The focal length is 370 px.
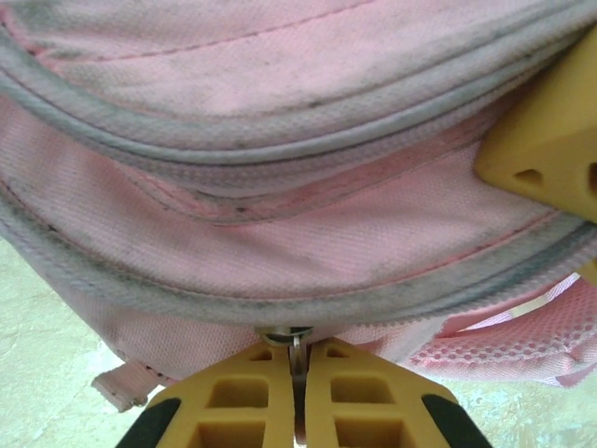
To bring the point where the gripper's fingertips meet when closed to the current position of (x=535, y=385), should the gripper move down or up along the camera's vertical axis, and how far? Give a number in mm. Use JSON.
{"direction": "down", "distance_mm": 53}

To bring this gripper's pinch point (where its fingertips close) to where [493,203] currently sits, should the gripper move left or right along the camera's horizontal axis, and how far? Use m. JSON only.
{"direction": "right", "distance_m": 0.034}

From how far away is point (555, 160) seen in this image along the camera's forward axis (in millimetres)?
53

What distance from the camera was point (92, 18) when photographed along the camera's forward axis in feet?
0.19

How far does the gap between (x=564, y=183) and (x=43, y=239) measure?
8.6cm

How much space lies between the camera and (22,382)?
165 mm

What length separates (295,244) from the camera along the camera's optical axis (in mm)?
66

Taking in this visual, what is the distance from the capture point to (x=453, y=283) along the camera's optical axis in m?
0.06

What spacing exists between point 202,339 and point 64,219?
0.04 meters

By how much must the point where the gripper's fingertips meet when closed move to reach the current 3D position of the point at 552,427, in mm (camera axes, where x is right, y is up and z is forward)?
(139, -77, 105)

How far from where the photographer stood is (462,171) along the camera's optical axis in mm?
66

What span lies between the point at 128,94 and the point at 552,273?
0.250 feet

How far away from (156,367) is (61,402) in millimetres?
122

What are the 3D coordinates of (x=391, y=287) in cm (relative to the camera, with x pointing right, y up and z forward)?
(1.7, -1.1, 6.4)

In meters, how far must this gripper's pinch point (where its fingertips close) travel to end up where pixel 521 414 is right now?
0.17

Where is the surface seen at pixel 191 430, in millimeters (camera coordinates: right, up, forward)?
(-16, -32, 56)

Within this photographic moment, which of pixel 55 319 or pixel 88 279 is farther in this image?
pixel 55 319

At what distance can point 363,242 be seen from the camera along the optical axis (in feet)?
0.21

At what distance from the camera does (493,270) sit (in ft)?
0.21

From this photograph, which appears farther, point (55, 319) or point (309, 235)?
point (55, 319)

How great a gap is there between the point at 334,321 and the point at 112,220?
43 mm

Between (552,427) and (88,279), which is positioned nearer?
(88,279)

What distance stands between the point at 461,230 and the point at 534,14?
3.3cm

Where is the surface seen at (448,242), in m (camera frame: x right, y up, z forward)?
(0.027, -0.003, 0.064)

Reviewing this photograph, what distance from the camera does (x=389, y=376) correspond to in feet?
0.23
